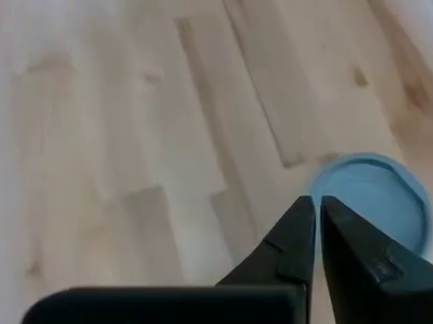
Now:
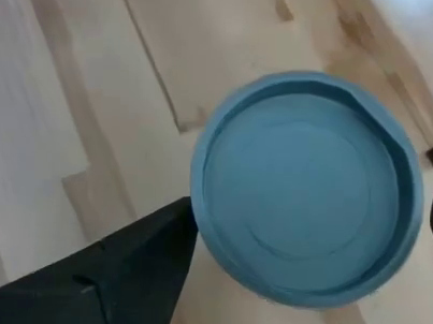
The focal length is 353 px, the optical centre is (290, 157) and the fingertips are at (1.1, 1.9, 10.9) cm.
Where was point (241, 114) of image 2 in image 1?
[328, 174]
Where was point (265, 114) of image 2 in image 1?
[343, 175]
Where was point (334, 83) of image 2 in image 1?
[383, 159]
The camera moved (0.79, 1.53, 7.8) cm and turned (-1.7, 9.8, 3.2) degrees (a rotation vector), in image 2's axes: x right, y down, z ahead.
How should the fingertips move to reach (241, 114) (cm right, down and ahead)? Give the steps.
Match in image 1: (328, 174)
Lens distortion: small
With the camera's turn undone = (328, 174) rotated by (1.7, -9.8, -3.2) degrees = (268, 163)
Parallax in y = 163 − 114 = 49 px
Pixels from centre = 163 − 157 = 6 px
Depth = (focal length × move down − pixels from centre × move ahead) / parallax = (353 × 1.53 − 6 × 7.8) / 49 = (540.09 − 46.8) / 49 = 493.29 / 49 = 10.1 cm
Right of the camera = (x − centre x) × depth / focal length = (241 − 290) × 10.1 / 353 = -1.4 cm
Down from the camera = (y − centre y) × depth / focal length = (114 − 157) × 10.1 / 353 = -1.2 cm
Offset = (right, down, depth) − fingertips = (-1.4, -1.2, 10.1) − (1.1, 1.9, 10.9) = (-2.5, -3.1, -0.8) cm
Between the fingers? no
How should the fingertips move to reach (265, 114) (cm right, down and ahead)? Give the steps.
Match in image 1: (343, 175)
Lens distortion: small
With the camera's turn undone = (343, 175) rotated by (1.7, -9.8, -3.2) degrees = (283, 163)
Parallax in y = 163 − 114 = 49 px
Pixels from centre = 163 − 157 = 6 px
Depth = (focal length × move down − pixels from centre × move ahead) / parallax = (353 × 1.53 − 6 × 7.8) / 49 = (540.09 − 46.8) / 49 = 493.29 / 49 = 10.1 cm
Right of the camera = (x − centre x) × depth / focal length = (265 − 290) × 10.1 / 353 = -0.7 cm
Down from the camera = (y − centre y) × depth / focal length = (114 − 157) × 10.1 / 353 = -1.2 cm
Offset = (right, down, depth) − fingertips = (-0.7, -1.2, 10.1) − (1.1, 1.9, 10.9) = (-1.8, -3.1, -0.8) cm
Between the fingers? no
